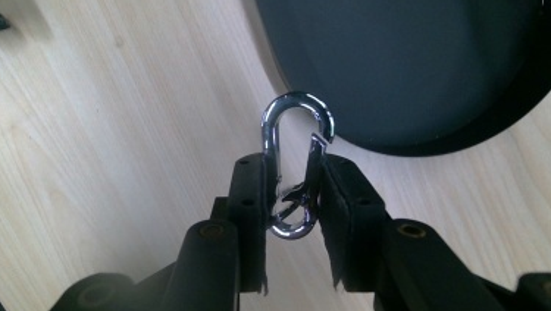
> Can you tell how far the spot at pixel <243, 22> is from the camera? Tell me briefly.
Close to 179 millimeters.
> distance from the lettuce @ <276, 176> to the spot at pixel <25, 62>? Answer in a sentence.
No lettuce in view, so I can't say.
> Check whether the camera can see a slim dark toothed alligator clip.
no
> If I'm looking through this camera, how far away is the shiny metal carabiner clip? Tell me briefly.
About 193 millimeters from the camera.
> please estimate depth for the spot at pixel <354, 244>
Answer in a sentence.
It's 75 millimeters away.
